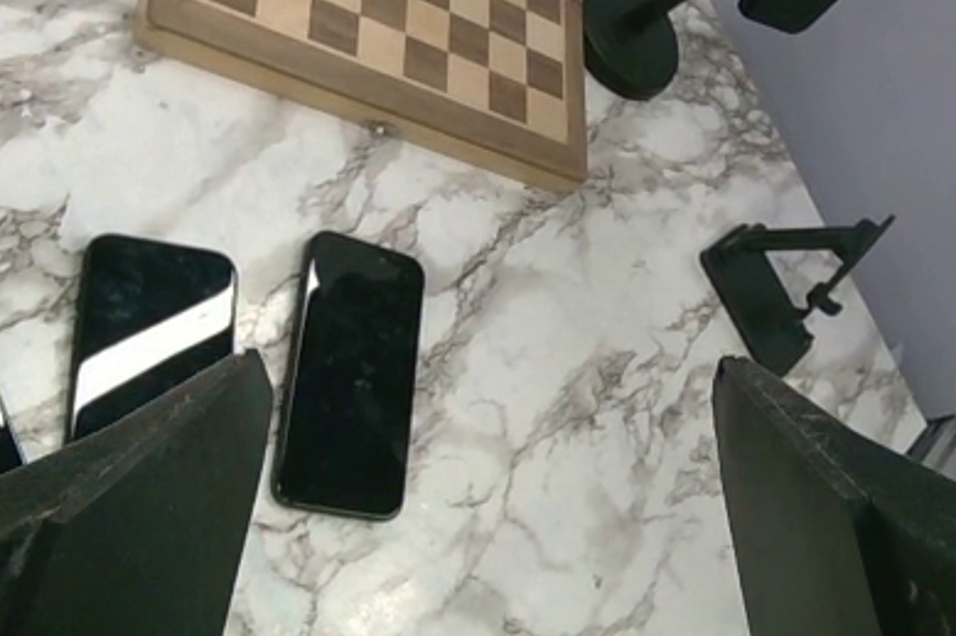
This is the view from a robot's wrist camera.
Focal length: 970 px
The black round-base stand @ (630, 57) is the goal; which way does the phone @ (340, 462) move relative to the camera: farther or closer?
farther
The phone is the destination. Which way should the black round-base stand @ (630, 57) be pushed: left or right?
left
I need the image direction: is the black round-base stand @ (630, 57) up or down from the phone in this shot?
up
